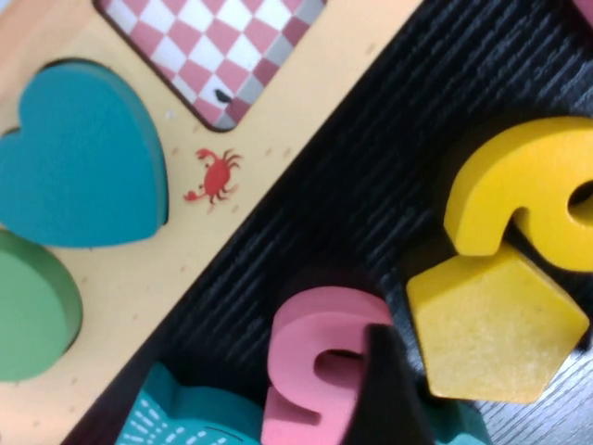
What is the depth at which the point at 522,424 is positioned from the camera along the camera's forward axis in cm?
13.3

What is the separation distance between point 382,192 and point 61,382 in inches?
3.28

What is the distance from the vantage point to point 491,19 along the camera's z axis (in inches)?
4.04

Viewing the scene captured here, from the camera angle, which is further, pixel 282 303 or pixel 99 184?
pixel 282 303

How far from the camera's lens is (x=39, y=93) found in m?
0.099

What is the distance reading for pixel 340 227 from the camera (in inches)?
4.65

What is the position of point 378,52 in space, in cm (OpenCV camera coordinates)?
(1.4, -3.1, 10.1)

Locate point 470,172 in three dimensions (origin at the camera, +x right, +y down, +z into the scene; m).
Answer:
(0.032, -0.010, 0.106)

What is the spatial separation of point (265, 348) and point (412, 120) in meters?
0.060

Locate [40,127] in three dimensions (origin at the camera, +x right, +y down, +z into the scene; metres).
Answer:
(-0.046, -0.018, 0.101)

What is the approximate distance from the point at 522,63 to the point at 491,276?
40 mm

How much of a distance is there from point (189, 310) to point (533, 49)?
0.288ft

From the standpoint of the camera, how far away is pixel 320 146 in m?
0.112

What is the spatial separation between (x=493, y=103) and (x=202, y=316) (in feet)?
0.249

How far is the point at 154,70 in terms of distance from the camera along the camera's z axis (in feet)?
0.343

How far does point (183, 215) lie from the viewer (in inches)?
4.44

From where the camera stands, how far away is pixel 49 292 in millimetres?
113

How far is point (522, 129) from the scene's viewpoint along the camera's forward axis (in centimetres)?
10.5

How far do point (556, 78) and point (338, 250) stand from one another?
0.053m

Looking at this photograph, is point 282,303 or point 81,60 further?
point 282,303
